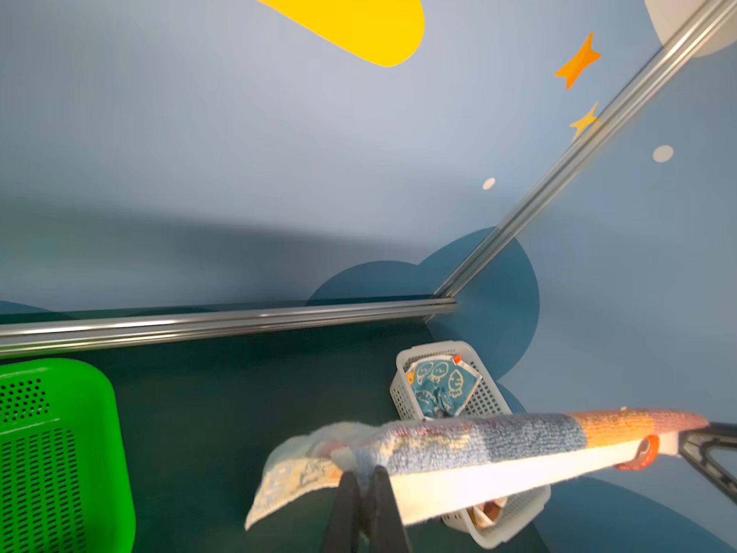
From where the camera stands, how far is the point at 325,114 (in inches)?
14.98

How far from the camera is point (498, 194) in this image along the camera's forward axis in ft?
2.175

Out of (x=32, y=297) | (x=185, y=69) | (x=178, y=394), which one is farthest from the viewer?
(x=178, y=394)

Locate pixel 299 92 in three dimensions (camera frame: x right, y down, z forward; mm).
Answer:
(-77, -189, 351)

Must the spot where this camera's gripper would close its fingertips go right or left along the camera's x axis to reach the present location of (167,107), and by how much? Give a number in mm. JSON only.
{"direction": "left", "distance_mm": 196}

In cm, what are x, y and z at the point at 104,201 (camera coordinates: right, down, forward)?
(-30.2, -8.0, 35.0)

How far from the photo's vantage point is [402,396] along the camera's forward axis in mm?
633

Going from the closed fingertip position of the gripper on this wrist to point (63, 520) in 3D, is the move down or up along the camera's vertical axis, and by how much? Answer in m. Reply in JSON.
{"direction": "down", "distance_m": 0.216}

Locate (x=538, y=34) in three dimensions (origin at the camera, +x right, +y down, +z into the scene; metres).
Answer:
(0.217, -0.288, 0.417)

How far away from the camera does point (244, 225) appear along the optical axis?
0.456 m

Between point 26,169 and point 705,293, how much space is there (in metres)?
0.912

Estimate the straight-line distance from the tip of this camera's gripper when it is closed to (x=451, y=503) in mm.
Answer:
45

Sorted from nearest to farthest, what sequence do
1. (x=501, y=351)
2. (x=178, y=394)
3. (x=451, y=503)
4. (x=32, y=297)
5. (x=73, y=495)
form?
1. (x=451, y=503)
2. (x=73, y=495)
3. (x=32, y=297)
4. (x=178, y=394)
5. (x=501, y=351)

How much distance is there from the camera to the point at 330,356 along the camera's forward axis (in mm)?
658

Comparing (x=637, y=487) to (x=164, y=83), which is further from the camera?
(x=637, y=487)

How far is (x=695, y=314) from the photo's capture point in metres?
0.522

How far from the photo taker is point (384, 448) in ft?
0.335

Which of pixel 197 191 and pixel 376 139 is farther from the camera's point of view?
pixel 376 139

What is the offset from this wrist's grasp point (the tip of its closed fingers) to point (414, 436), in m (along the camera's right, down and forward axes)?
(0.019, -0.002, 0.017)

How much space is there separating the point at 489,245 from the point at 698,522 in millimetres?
595

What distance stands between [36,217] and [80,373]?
0.181 metres

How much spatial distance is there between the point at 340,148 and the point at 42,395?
0.479 m

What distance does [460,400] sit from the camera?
70.6cm

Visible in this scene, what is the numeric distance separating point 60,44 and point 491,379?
0.820 metres

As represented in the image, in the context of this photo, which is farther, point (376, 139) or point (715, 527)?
point (715, 527)

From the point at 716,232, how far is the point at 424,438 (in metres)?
0.673

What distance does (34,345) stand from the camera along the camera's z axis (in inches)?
14.96
